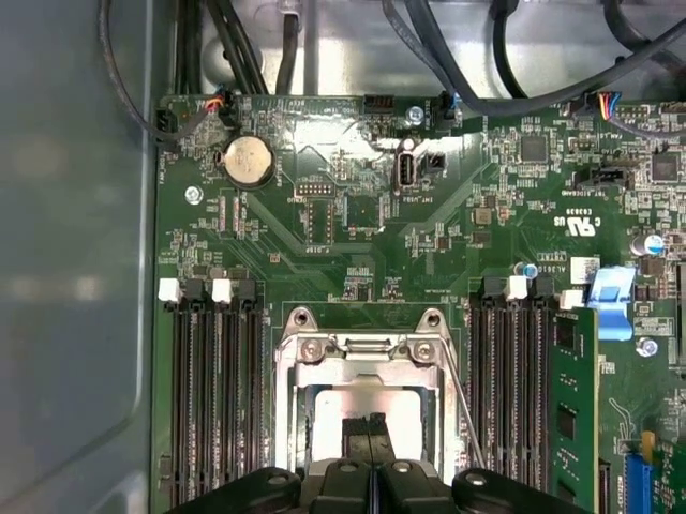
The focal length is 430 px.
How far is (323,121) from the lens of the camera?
18.3 centimetres

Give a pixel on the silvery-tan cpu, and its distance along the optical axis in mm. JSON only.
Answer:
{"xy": [327, 421], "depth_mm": 169}

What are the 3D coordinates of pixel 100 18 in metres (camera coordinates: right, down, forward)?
(-0.080, -0.081, 0.140)

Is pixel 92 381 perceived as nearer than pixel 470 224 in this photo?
Yes

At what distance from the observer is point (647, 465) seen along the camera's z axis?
0.557 feet

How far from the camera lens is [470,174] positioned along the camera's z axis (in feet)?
0.60

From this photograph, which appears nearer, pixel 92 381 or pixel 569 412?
pixel 92 381

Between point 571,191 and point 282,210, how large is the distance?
125 mm

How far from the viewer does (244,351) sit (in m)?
0.18

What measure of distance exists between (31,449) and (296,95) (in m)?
0.15

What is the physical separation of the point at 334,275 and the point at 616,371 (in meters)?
0.13

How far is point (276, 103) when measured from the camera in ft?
0.60

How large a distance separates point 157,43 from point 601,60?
0.670 feet

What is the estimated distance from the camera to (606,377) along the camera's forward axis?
181mm

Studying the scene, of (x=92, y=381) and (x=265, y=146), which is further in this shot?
(x=265, y=146)

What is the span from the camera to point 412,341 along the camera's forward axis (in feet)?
0.57

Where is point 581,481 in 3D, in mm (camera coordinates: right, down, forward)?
(88, 80, 154)

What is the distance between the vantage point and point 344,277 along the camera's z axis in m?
0.18

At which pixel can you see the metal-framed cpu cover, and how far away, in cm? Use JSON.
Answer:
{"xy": [370, 351], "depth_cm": 17.4}
